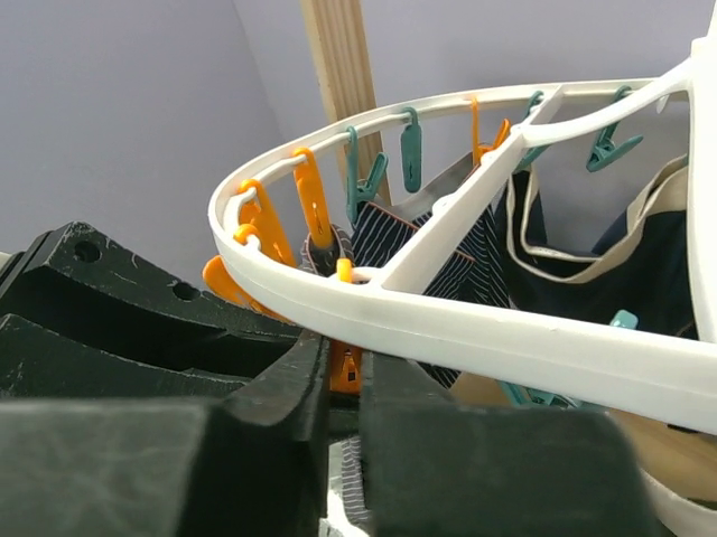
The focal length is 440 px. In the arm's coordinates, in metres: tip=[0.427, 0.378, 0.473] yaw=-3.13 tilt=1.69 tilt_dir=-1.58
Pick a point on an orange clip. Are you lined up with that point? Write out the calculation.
Orange clip: pixel (307, 176)
Spot straight below the gripper: (351, 320)
Error right in the picture ≈ -0.027 m
Error up in the picture ≈ 0.102 m
Picture right, in the arm's axes = (cos(yaw), sin(yaw)) = (cos(-3.13), sin(-3.13)) = (-1.000, -0.012)
Picture up, in the arm's axes = (-sin(yaw), cos(yaw)) = (0.012, -1.000)
Move = error right · picture right + error up · picture up = -0.027 · (-1.000, -0.012) + 0.102 · (0.012, -1.000) = (0.028, -0.102) m
New position = tip + move = (0.427, 0.378) + (0.028, -0.102) = (0.455, 0.276) m
Distance to move = √(0.028² + (-0.102)²) = 0.106 m
Lined up (within 0.02 m)? 0.106 ≥ 0.02, so no
